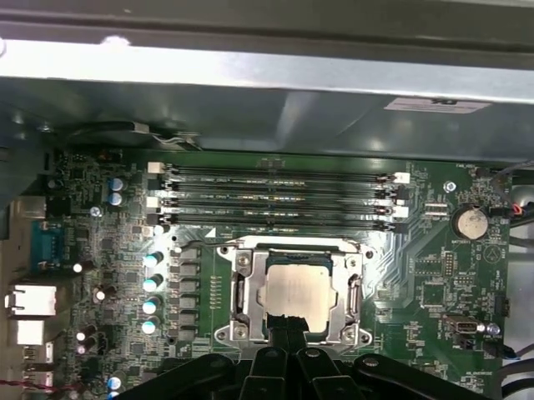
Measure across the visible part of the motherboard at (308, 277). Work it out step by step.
True size: about 30.6 cm
Endpoints: (31, 273), (506, 281)
Apparent size = sqrt((506 - 31)^2 + (281 - 273)^2) = 475 px
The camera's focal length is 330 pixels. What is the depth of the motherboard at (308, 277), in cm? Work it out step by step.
Distance from the camera = focal length * true size / apparent size = 330 * 30.6 / 475 = 21.3 cm
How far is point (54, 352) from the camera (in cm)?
19.8
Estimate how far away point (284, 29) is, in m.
0.063
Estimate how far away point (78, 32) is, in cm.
6.2
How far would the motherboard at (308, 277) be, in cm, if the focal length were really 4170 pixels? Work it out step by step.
Distance from the camera = focal length * true size / apparent size = 4170 * 30.6 / 475 = 268.6 cm
